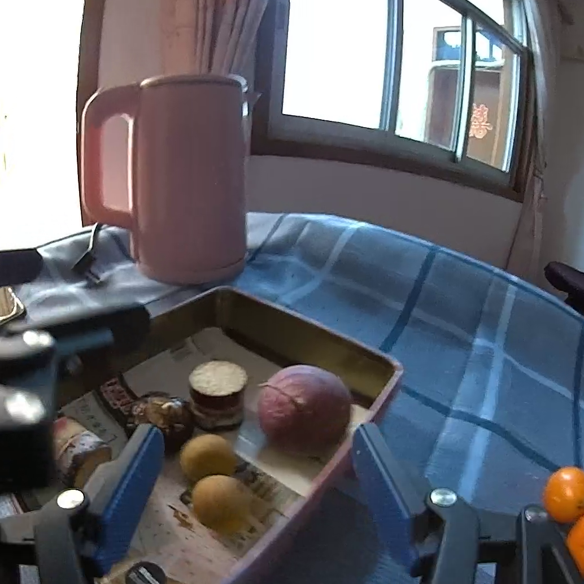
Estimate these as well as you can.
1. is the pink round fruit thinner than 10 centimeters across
Yes
